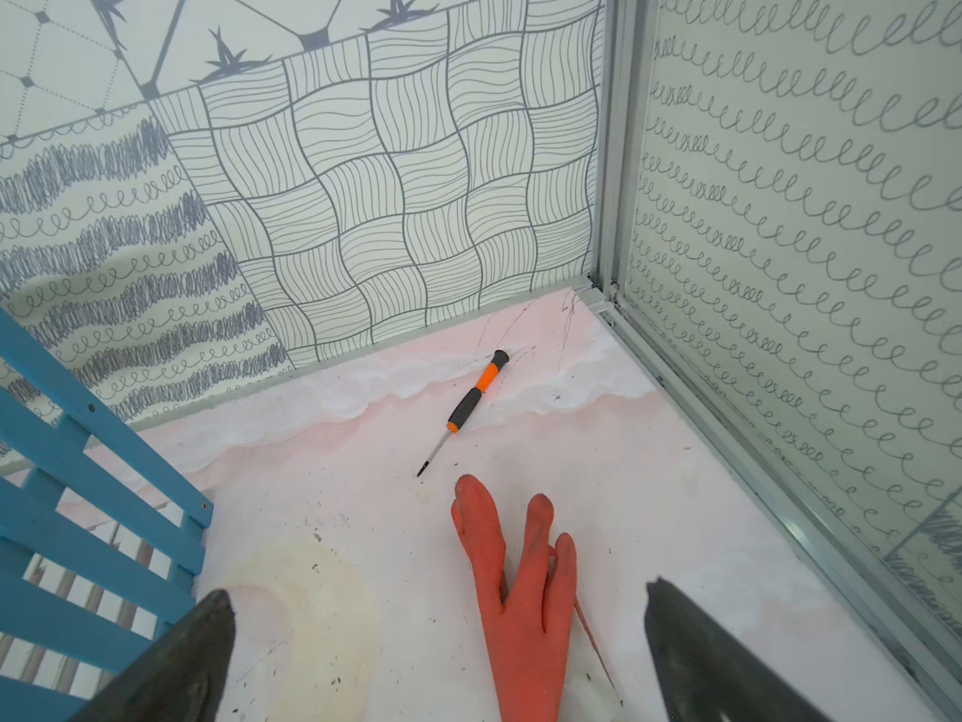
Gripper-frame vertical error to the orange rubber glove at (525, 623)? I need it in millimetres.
For the arm to point straight at the orange rubber glove at (525, 623), its up/down shift in the gripper's own frame is 141 millimetres down.
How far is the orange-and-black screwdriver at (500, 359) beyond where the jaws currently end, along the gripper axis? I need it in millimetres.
About 312 millimetres, forward only.
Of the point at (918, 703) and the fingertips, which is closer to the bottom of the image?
The point at (918, 703) is nearer the bottom of the image than the fingertips.
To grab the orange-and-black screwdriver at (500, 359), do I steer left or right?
Easy: right.
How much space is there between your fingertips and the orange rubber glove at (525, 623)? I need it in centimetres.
About 17.7 centimetres straight-line.
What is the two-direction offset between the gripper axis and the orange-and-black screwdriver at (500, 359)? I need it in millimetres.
Go 62 millimetres to the right and 88 millimetres down.
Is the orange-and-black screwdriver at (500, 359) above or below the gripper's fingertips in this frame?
In the frame, the orange-and-black screwdriver at (500, 359) is above the gripper's fingertips.
